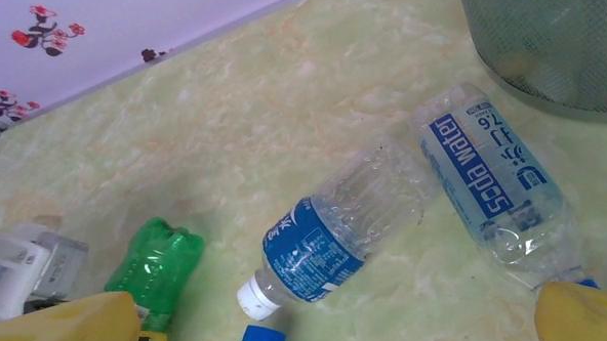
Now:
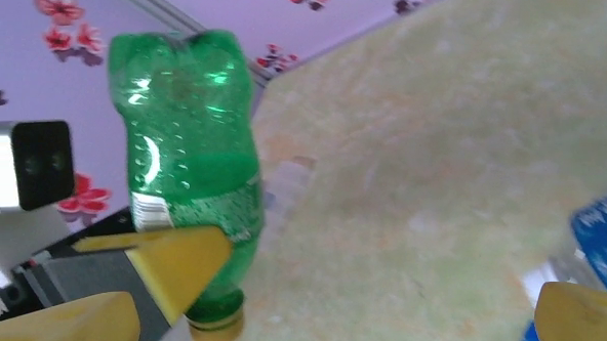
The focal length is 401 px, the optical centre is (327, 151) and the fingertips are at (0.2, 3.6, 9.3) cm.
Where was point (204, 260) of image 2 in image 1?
out of view
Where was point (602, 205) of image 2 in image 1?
[280, 222]
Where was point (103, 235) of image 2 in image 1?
out of view
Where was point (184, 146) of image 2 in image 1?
out of view
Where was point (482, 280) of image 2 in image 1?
[218, 303]
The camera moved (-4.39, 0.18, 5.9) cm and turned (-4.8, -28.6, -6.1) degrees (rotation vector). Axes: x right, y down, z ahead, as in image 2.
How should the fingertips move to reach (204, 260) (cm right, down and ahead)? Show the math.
In image 1: out of view, so can't triangulate
Depth by eye ≈ 16.7 cm
Right of the camera = (x - centre x) * depth / focal length = (204 - 327) * 16.7 / 401 = -5.1 cm
Down from the camera = (y - centre y) * depth / focal length = (260 - 151) * 16.7 / 401 = 4.5 cm
Offset = (right, down, depth) - fingertips = (-5.1, 4.5, 16.7) - (0.2, 3.6, 9.3) = (-5.3, 0.9, 7.4) cm
Between the fingers? no
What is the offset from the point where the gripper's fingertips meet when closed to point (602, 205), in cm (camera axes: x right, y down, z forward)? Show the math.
In image 1: (280, 222)
Lens distortion: small
With the camera's turn undone = (280, 222) rotated by (4.8, 28.6, 6.1) degrees = (481, 196)
Parallax in x = 481 - 602 = -121 px
Pixels from centre = 481 - 327 = 154 px
Depth = (focal length * move right - pixels from centre * move ahead) / parallax = (401 * (-4.39) - 154 * 5.9) / (-121) = (-1760.39 - 908.6) / (-121) = -2668.99 / (-121) = 22.1 cm
Right of the camera ≈ 15.4 cm
Down from the camera ≈ 3.0 cm
Offset = (right, down, depth) - fingertips = (15.4, 3.0, 22.1) - (0.2, 3.6, 9.3) = (15.2, -0.6, 12.8) cm
Between the fingers? no
